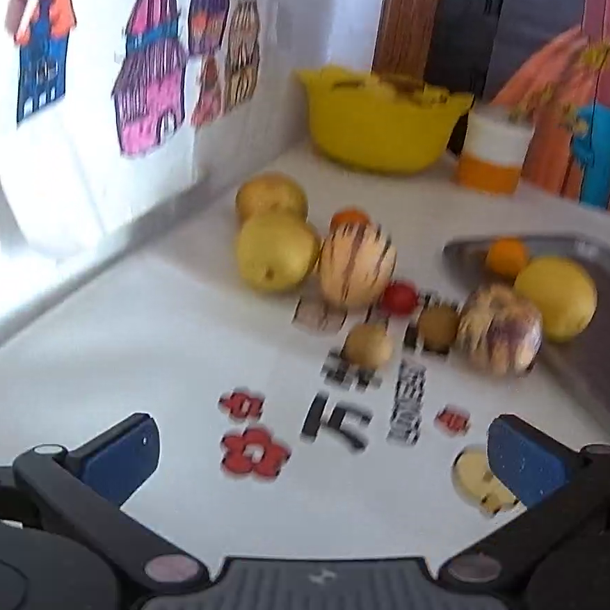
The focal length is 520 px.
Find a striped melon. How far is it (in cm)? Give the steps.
Pixel: (355, 262)
Opposite edges: (357, 222), (357, 307)
Apparent size = 307 - 222 = 85 px
True size ≈ 5.2 cm
Distance from the camera = focal length · true size / apparent size = 520 · 5.2 / 85 = 31.8 cm
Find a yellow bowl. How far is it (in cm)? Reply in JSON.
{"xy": [379, 122], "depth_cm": 53.2}
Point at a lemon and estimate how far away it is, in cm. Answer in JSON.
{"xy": [558, 298], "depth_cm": 31.8}
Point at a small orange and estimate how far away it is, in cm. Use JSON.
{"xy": [505, 256], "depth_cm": 39.8}
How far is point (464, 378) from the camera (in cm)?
29.1
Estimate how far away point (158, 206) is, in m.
0.356
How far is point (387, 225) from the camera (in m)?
0.467
